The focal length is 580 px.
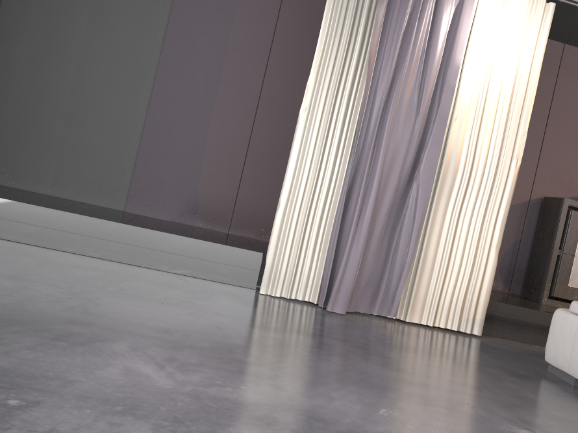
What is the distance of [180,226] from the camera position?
521cm

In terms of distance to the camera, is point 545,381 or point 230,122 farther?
point 230,122

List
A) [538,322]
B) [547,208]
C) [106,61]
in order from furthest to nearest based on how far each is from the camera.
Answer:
[547,208] > [106,61] > [538,322]

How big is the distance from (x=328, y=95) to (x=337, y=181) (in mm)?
680

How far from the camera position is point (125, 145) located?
5426 mm

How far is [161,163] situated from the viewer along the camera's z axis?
5462mm

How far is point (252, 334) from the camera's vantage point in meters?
3.26

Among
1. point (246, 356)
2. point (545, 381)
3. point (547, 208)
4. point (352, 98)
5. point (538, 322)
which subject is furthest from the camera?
point (547, 208)

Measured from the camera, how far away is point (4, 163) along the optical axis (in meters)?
5.29

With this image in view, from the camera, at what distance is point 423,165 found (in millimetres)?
4463

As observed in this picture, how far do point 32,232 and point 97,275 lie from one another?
897 mm

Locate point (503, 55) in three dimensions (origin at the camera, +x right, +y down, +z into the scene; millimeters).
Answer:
(1767, -1325, 4647)

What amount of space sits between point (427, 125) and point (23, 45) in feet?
12.1

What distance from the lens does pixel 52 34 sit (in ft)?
17.3

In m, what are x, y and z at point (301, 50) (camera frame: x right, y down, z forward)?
(0.12, -1.62, 5.56)

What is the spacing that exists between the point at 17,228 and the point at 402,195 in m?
2.96

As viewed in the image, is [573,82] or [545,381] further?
[573,82]

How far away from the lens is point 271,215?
5.64 metres

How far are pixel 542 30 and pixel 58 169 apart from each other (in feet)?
14.6

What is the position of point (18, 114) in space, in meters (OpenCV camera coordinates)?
(-2.48, -0.94, 5.28)

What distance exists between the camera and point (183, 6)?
5384 mm

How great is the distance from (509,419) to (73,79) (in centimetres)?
456

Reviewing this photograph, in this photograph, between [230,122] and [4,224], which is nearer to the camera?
[4,224]
